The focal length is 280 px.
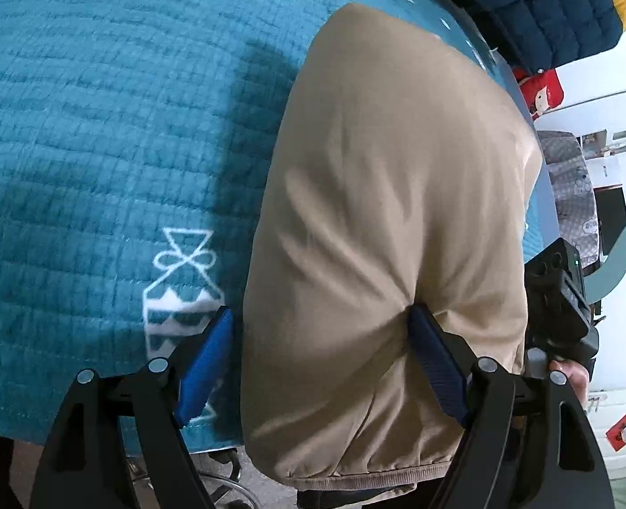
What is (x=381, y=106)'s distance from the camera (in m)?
0.099

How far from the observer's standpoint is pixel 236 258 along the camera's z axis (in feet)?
0.430

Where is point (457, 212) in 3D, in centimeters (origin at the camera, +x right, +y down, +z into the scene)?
(6.1, -1.7, 10.7)

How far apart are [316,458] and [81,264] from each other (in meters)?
0.125

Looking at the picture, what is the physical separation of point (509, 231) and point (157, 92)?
18.7 centimetres

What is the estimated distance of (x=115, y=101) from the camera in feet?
0.309

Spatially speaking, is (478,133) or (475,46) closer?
(478,133)

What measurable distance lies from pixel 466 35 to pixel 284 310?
1121 mm

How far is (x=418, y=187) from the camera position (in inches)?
4.10

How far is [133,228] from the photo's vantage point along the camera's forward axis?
10.2cm

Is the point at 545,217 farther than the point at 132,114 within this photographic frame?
Yes

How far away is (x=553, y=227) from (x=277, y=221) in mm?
1085

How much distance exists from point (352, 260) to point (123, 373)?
10.7 centimetres

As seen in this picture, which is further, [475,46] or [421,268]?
[475,46]

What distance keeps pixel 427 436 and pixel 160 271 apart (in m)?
0.137

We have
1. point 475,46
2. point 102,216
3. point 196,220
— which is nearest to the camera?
point 102,216

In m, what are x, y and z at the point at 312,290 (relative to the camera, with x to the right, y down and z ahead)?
(0.000, 0.013, 0.099)

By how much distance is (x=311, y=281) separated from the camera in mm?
99

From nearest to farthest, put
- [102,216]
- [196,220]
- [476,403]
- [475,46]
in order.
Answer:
1. [476,403]
2. [102,216]
3. [196,220]
4. [475,46]

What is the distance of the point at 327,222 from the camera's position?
0.099m

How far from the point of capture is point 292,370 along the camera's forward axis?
0.101 meters

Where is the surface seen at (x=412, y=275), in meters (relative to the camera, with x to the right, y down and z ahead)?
(0.040, 0.009, 0.108)

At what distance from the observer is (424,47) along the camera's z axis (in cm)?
10.2
